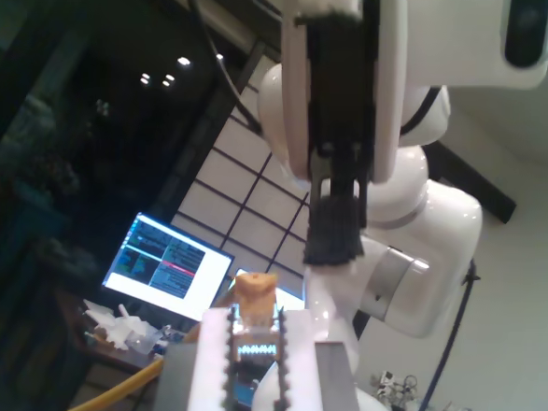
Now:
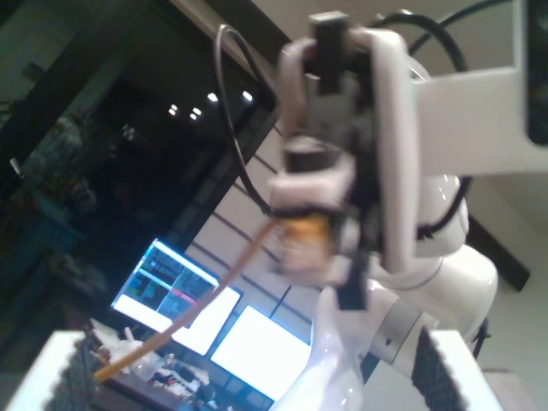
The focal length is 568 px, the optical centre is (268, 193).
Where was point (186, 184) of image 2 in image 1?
[165, 155]
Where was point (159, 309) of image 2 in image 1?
[151, 283]
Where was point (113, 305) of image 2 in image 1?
[104, 284]
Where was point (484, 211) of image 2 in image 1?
[467, 150]
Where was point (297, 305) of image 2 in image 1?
[288, 263]
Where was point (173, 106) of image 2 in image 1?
[144, 75]
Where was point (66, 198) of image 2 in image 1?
[45, 181]
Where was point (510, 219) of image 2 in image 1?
[493, 155]
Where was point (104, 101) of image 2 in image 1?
[70, 78]
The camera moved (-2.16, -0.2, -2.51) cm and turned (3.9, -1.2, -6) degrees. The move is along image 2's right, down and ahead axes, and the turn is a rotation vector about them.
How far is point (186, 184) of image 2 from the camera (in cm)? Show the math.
Match in image 1: (165, 155)
Lens distortion: small
Without the rotation = (165, 155) rotated by (-3.9, 1.2, 6) degrees = (180, 184)
Shift in x = 180 - 186 = -6 px, too small to triangulate
Depth ≈ 280.4 cm
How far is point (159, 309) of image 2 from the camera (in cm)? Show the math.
Match in image 1: (151, 283)
Lens distortion: small
Without the rotation = (151, 283) rotated by (-3.9, 1.2, 6) degrees = (151, 310)
Shift in x = 151 - 159 = -8 px, too small to triangulate
Depth ≈ 211.5 cm
